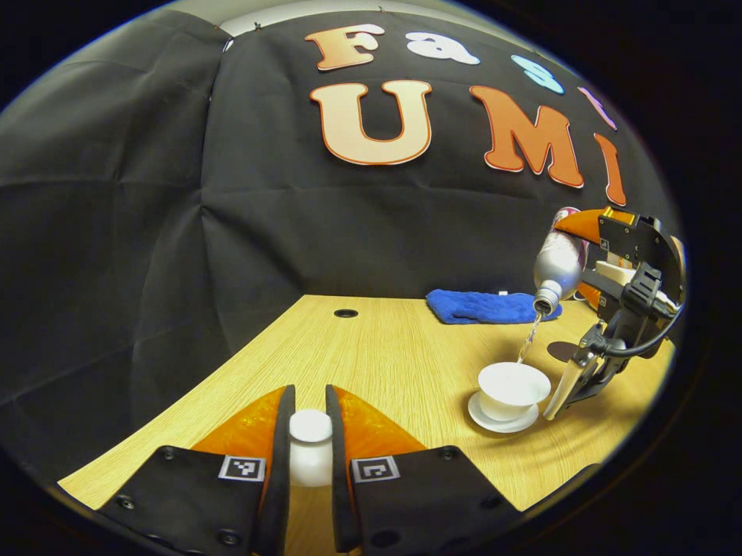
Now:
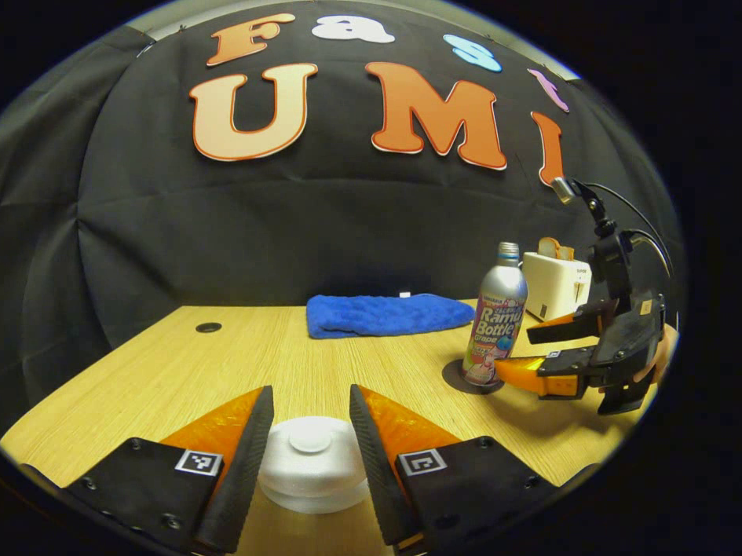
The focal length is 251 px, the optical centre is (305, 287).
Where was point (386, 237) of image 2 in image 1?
[495, 242]
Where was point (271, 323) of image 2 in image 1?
[401, 311]
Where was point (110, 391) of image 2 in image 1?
[278, 369]
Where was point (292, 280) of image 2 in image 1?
[414, 275]
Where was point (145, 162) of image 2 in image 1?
[274, 157]
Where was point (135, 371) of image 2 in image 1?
[296, 350]
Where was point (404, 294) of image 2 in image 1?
[503, 292]
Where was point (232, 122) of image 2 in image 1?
[362, 129]
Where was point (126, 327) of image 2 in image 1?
[244, 313]
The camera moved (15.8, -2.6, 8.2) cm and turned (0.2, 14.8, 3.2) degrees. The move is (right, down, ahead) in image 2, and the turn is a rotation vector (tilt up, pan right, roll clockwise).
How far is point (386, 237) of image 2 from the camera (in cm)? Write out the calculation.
Match in image 1: (495, 242)
Lens distortion: too large to triangulate
Depth ~ 54.3 cm
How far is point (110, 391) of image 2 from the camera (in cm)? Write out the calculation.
Match in image 1: (278, 369)
Lens distortion: too large to triangulate
Depth ~ 24.7 cm
